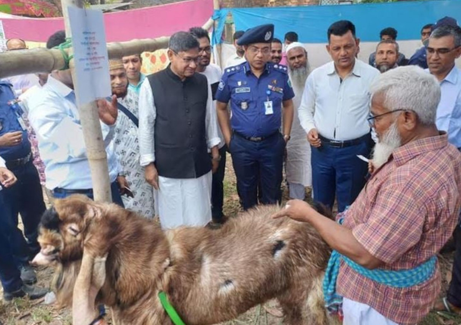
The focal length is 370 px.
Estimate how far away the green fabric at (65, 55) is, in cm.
215.0
